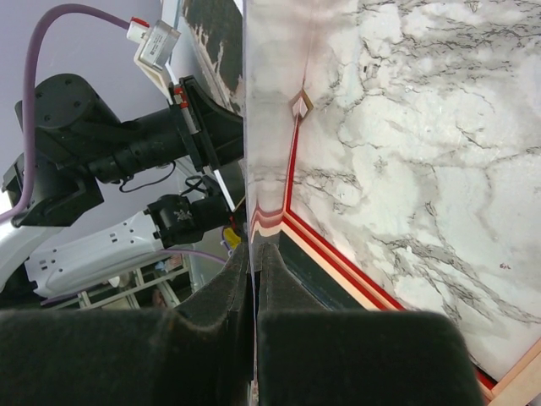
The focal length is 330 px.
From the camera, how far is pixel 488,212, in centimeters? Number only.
24.6
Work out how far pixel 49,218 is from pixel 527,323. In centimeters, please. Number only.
44.8
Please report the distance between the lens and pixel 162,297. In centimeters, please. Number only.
293.6
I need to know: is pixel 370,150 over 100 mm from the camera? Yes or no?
yes
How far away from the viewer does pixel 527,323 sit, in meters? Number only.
0.246
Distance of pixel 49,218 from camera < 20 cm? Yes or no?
no
